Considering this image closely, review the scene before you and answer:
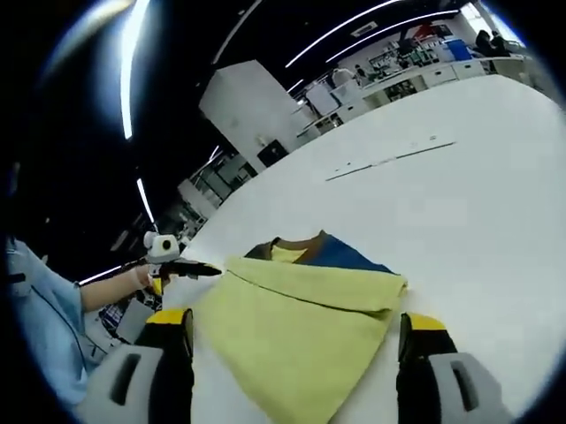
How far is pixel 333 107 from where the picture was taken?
1932 millimetres

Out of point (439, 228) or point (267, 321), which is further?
point (267, 321)

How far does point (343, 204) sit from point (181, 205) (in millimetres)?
6102

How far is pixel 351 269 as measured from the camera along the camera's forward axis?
0.565 feet

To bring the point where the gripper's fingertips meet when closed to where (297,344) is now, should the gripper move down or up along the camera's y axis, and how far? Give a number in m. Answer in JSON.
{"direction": "down", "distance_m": 0.057}

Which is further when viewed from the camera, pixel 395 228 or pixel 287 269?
pixel 287 269

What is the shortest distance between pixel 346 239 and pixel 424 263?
10.8cm

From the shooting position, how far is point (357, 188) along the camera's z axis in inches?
11.85

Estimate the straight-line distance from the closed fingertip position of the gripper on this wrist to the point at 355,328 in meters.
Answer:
0.046

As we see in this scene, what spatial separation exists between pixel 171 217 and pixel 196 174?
64.55 inches

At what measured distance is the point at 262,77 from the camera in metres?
2.450

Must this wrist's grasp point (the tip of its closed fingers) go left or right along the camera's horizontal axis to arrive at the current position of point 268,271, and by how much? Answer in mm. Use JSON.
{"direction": "left", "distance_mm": 49}

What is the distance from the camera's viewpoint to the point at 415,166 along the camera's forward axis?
0.759 ft

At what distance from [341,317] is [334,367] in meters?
0.045

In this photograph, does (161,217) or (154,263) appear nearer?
(154,263)

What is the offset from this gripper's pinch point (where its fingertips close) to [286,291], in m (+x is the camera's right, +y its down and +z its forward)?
(-0.021, 0.024, 0.090)

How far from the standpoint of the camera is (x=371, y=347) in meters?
0.106

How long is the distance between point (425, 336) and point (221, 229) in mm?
869

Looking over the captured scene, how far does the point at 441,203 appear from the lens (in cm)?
15.5

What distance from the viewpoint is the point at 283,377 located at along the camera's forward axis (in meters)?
0.130

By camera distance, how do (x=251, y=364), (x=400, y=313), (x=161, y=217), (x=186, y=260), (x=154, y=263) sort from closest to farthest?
(x=400, y=313) → (x=251, y=364) → (x=154, y=263) → (x=186, y=260) → (x=161, y=217)

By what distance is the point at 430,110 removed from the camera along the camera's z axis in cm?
32.4

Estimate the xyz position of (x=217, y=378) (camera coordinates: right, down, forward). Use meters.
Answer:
(-0.099, 0.198, 0.168)

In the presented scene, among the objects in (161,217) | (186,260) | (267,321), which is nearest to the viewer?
(267,321)

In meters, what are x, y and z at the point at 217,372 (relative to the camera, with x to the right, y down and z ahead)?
(-0.103, 0.196, 0.178)

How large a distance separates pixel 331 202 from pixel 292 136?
2702 mm

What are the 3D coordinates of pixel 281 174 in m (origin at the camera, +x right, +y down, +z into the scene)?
(-0.056, -0.239, 0.826)
